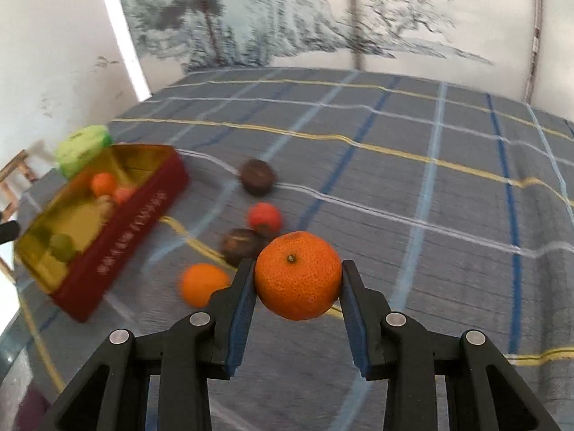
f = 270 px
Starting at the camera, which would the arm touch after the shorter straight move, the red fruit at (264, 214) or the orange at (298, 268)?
The orange.
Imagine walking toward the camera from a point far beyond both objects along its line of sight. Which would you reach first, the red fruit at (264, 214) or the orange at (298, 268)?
The red fruit.
